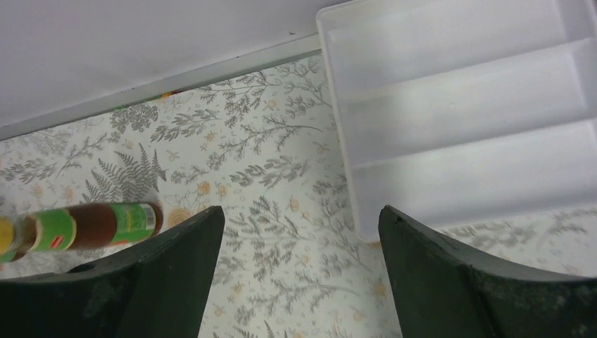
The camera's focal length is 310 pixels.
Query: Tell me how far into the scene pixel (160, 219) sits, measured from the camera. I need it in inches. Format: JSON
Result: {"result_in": 16.3}
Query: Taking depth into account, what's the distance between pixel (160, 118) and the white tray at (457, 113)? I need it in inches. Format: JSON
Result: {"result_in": 15.3}
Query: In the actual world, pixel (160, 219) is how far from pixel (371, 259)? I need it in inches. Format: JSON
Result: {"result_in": 11.1}
